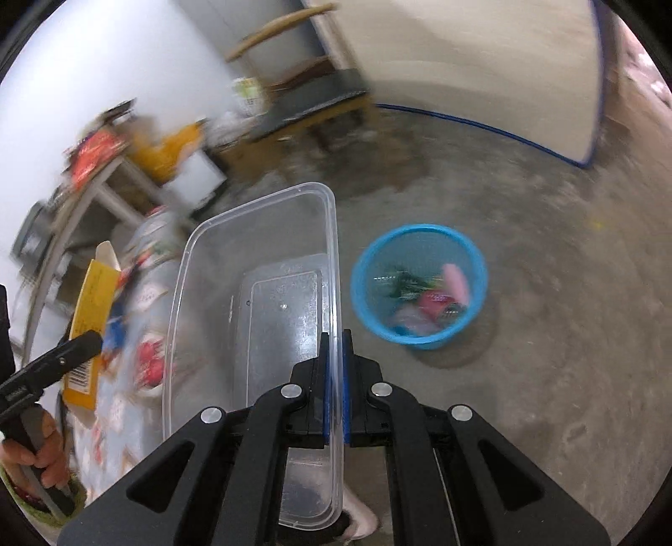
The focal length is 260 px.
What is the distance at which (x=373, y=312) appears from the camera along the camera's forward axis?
0.516 m

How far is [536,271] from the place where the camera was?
1.773 ft

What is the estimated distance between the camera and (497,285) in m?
0.581

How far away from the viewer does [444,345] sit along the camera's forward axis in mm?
578

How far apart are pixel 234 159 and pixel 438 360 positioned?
134.4 cm

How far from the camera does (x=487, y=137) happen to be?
82.7cm

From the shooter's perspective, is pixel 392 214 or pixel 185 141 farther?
pixel 185 141

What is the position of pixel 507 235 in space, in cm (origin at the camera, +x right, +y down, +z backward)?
(50.9, -12.4, -62.4)

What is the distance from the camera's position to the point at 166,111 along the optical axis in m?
1.353

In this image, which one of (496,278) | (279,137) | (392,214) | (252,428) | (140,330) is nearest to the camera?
(252,428)

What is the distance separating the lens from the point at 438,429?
0.212 feet

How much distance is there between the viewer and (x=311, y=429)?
0.068 m

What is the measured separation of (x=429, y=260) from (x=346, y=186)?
23.58 inches

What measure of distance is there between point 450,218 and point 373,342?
0.447 metres

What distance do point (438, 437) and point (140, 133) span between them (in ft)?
6.753

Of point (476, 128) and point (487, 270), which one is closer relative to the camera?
point (487, 270)

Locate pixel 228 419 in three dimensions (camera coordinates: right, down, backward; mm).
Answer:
(-33, 44, -67)
